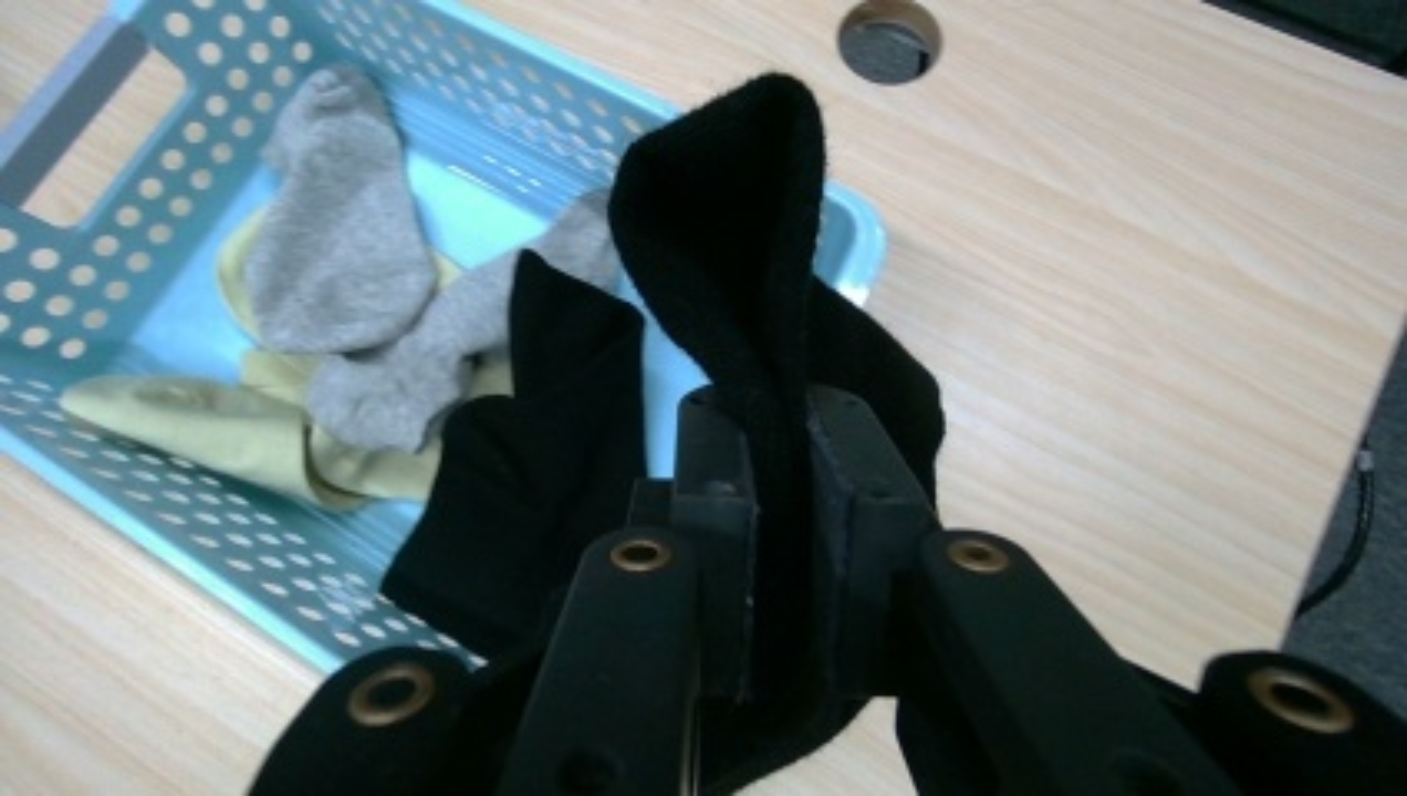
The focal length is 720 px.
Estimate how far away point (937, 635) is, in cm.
6.4
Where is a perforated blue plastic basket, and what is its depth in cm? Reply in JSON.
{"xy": [519, 124], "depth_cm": 30.9}
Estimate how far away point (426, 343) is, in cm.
29.2
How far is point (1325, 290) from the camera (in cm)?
30.4
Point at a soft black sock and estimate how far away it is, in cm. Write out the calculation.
Location: (545, 446)
Edge pixels: (460, 637), (613, 298)
Size in the image = √((613 - 460)² + (637 - 298)²) = 372 px
Real size ≈ 13.9 cm
Distance from the camera = focal length · real size / size in the image = 720 · 13.9 / 372 = 26.9 cm
